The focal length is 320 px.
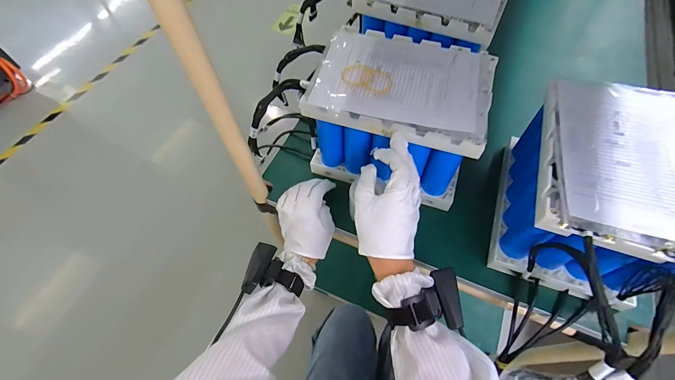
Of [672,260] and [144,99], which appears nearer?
[672,260]

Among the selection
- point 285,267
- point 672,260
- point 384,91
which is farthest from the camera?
point 285,267

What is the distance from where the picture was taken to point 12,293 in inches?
60.85

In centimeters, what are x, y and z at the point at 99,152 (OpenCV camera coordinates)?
(-132.2, -21.1, 178.6)

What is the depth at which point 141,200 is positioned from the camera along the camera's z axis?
1.990 meters

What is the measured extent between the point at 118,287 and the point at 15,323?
42.9 cm

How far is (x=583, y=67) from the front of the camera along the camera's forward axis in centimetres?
65.2

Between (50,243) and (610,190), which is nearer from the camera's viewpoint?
(610,190)

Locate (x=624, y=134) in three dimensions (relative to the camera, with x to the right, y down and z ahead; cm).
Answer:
(32.9, -6.4, 36.8)

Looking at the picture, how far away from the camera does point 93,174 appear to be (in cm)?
178.4

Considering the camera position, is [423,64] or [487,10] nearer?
[423,64]

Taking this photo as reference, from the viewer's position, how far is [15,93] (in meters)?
1.588

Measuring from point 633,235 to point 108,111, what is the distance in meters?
2.144

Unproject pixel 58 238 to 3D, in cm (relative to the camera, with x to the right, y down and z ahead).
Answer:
(-149.1, 26.1, 171.9)

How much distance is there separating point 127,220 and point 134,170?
1.006ft

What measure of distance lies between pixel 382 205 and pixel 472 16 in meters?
0.350

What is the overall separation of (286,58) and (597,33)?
27.20 inches

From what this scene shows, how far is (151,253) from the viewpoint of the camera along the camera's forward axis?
1.980 metres

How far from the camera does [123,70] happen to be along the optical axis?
1.731 m

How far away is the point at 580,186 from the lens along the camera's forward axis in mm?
337

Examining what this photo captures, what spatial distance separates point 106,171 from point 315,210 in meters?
1.859

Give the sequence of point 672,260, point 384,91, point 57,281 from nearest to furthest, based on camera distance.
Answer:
point 672,260, point 384,91, point 57,281

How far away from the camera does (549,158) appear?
364mm
